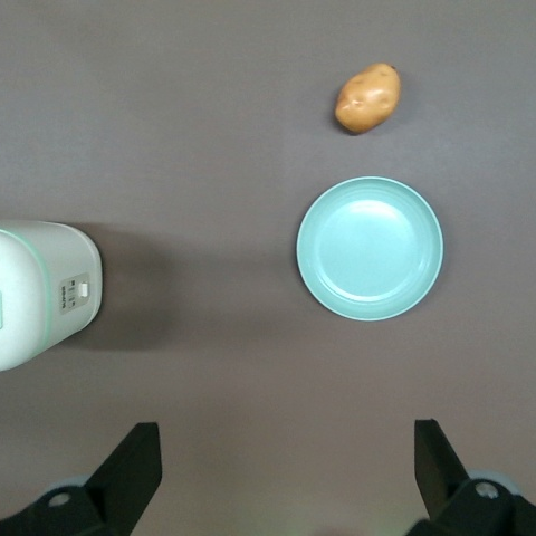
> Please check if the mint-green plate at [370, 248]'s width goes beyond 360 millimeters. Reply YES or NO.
NO
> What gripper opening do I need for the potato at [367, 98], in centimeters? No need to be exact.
9 centimeters
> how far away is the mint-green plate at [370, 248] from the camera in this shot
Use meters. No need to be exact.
0.61 meters
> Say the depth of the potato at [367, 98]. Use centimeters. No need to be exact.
53 centimeters
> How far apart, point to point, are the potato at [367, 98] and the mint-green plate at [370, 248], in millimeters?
197 millimeters
